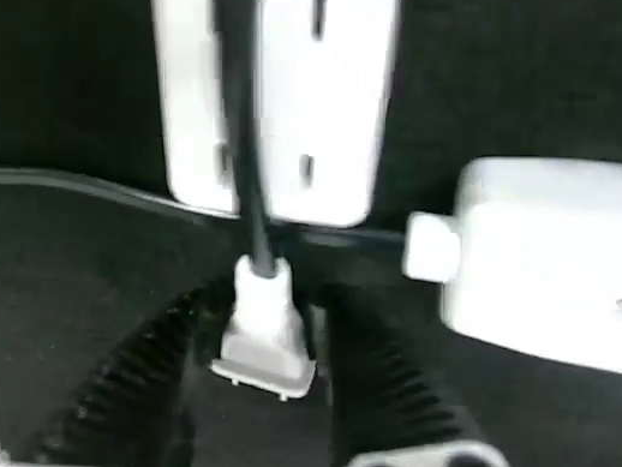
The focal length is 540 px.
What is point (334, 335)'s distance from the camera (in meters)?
0.11

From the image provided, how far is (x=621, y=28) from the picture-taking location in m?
0.08

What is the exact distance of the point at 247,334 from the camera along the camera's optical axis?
0.11 metres

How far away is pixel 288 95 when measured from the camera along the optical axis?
9.6cm

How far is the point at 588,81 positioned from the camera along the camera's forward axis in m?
0.08

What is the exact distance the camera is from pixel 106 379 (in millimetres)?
95

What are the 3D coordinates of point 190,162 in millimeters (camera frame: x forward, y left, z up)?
(105, 23, 14)

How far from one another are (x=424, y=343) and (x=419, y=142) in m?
0.05

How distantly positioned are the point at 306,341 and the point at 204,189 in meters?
0.04

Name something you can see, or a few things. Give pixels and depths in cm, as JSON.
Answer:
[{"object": "white outlet strip", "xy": [326, 78], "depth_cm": 9.2}, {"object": "white plug", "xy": [263, 334], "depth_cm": 11.3}]

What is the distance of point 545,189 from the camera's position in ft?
0.28

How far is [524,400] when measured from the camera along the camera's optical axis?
12.5cm

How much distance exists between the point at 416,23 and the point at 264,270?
0.172 feet

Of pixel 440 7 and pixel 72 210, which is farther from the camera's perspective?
pixel 72 210

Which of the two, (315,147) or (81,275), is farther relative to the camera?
(81,275)

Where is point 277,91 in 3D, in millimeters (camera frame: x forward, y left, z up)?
(96, 6, 25)

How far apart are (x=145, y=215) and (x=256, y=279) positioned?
0.03 meters

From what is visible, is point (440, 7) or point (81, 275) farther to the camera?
point (81, 275)
